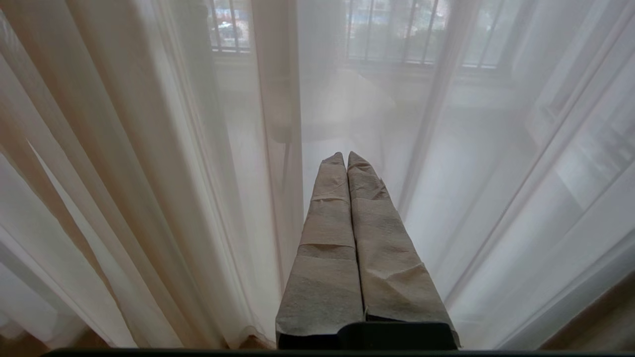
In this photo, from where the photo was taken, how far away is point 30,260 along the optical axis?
52.2cm

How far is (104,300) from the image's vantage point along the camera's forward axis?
2.024ft
